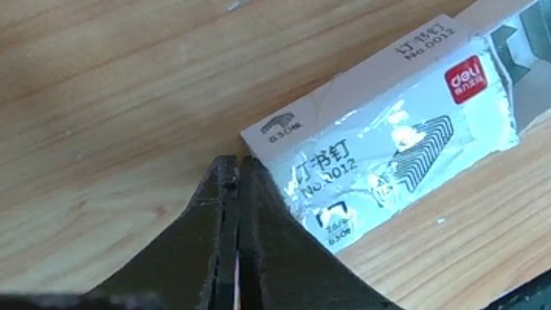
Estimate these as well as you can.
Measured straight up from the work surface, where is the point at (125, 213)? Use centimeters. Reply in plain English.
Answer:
The point at (125, 213) is 0.0cm above the work surface.
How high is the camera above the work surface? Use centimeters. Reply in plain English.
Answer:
The lens's height over the work surface is 13.1cm.
